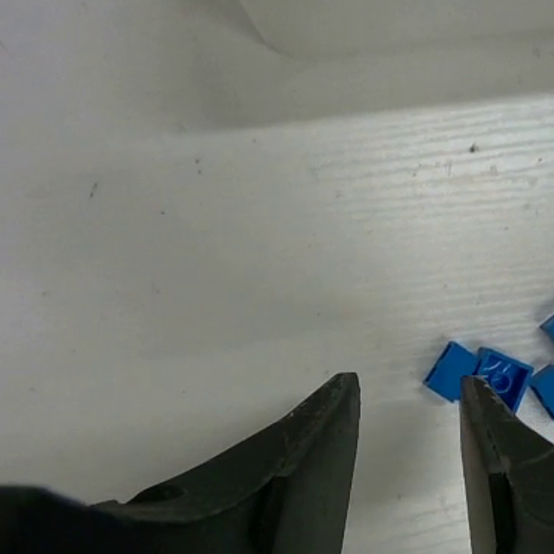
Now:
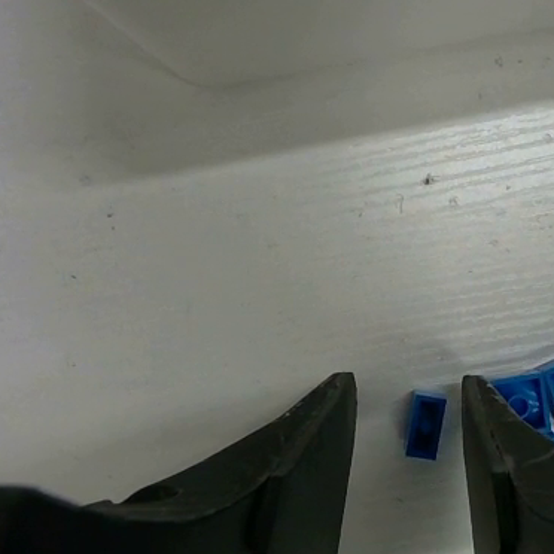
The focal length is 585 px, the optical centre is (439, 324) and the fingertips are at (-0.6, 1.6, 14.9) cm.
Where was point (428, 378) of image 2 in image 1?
[465, 319]
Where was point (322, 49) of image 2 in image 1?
[397, 30]
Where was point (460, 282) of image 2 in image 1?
[497, 238]
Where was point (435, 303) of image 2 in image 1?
[474, 254]
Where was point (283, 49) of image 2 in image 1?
[368, 26]
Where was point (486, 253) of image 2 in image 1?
[519, 215]
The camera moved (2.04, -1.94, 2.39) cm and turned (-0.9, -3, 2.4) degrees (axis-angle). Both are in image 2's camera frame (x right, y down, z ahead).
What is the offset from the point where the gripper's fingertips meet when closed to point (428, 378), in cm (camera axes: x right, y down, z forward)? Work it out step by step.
In image 1: (465, 319)
Lens distortion: small
With the camera's turn undone = (465, 319) rotated by (0.9, 3, -2.4) degrees = (495, 308)
Disparity in y = 308 - 378 = -70 px
Pixels from centre = 308 - 324 = -16 px
Depth = (focal length · move down - pixels from centre · move ahead) / disparity = (585 · (-1.94) - (-16) · 2.39) / (-70) = (-1134.9 - (-38.24)) / (-70) = -1096.66 / (-70) = 15.7 cm
Right of the camera = (x - centre x) · depth / focal length = (428 - 439) · 15.7 / 585 = -0.3 cm
Down from the camera = (y - centre y) · depth / focal length = (378 - 324) · 15.7 / 585 = 1.4 cm
Offset = (right, down, depth) - fingertips = (-0.3, 1.4, 15.7) - (-0.6, 1.6, 14.9) = (0.3, -0.2, 0.8) cm
Between the fingers? maybe
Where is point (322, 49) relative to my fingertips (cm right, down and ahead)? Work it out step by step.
In image 1: (397, 30)
Lens distortion: small
With the camera's turn undone = (397, 30) rotated by (0.9, 3, -2.4) degrees = (415, 21)
Disparity in x = 415 - 322 = 93 px
Pixels from centre = 415 - 439 = -24 px
Depth = (focal length · move right - pixels from centre · move ahead) / disparity = (585 · 2.04 - (-24) · 2.39) / 93 = (1193.4 - (-57.36)) / 93 = 1250.76 / 93 = 13.4 cm
Right of the camera = (x - centre x) · depth / focal length = (322 - 439) · 13.4 / 585 = -2.7 cm
Down from the camera = (y - centre y) · depth / focal length = (49 - 324) · 13.4 / 585 = -6.3 cm
Offset = (right, down, depth) - fingertips = (-2.7, -6.3, 13.4) - (-0.6, 1.6, 14.9) = (-2.1, -7.9, -1.5) cm
Between the fingers? no
